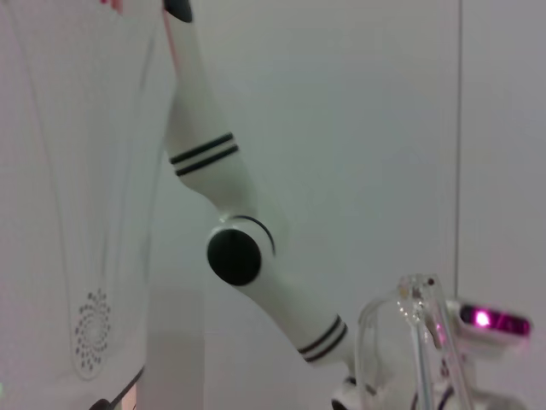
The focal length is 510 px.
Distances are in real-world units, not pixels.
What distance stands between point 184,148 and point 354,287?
43.7cm

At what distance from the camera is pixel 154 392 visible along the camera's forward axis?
881 mm

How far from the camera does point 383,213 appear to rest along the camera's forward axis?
81.8 centimetres

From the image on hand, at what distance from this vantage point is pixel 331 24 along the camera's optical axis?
0.809 metres

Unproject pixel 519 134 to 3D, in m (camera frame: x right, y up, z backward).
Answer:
(0.362, 0.108, -0.786)

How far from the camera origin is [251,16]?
2.714ft

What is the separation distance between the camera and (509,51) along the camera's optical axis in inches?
30.64

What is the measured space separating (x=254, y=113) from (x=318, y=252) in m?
0.248

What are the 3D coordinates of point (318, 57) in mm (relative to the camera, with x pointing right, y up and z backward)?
(63, 234, -816)

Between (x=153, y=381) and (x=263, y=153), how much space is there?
0.427m

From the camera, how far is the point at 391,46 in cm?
79.9

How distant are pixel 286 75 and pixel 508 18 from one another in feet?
1.117

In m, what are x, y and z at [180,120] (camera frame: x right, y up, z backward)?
(-0.093, 0.081, -0.487)

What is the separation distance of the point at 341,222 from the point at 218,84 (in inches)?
11.82

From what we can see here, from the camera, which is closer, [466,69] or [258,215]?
[258,215]

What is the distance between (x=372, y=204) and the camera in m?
0.820

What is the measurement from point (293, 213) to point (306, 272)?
10.0 cm

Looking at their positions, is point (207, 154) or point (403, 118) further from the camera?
point (403, 118)

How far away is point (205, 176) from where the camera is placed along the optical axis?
50.3 centimetres

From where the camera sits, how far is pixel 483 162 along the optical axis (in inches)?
31.29

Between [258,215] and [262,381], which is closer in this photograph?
[258,215]
